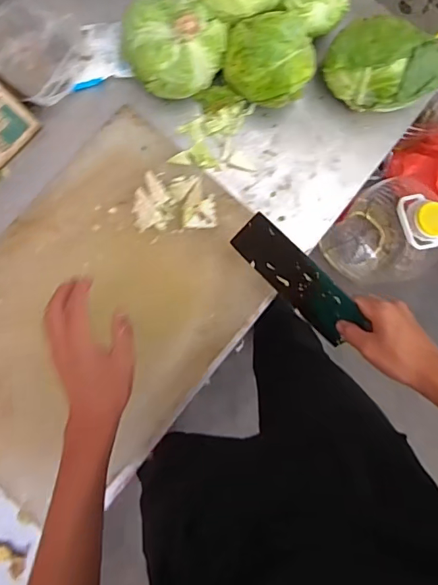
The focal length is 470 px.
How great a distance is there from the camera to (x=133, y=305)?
0.743m

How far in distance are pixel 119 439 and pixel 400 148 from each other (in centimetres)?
129.0

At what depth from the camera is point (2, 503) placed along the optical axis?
0.758m

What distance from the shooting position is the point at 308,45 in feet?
2.159

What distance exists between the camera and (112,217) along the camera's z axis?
73.6 cm

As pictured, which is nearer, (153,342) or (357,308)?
(357,308)

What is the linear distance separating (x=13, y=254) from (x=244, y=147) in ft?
1.374

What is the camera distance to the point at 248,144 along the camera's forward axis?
2.512ft

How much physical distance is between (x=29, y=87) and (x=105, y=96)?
12.9cm

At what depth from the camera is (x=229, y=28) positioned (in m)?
0.662

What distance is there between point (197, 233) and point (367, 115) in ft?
1.155

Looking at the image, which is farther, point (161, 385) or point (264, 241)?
point (161, 385)

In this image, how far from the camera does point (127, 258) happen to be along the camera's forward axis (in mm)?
736

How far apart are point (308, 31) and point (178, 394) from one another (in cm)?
60.2

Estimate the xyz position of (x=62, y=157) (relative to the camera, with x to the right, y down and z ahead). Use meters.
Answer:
(-0.273, -0.237, 0.761)

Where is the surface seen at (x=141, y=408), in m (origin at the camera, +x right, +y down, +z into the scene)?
(-0.123, 0.167, 0.764)

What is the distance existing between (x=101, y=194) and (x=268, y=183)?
0.917 feet

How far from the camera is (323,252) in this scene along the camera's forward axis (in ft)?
5.142

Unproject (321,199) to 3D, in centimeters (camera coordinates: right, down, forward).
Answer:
(16.8, -16.2, 77.6)

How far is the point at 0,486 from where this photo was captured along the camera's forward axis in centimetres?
74.5
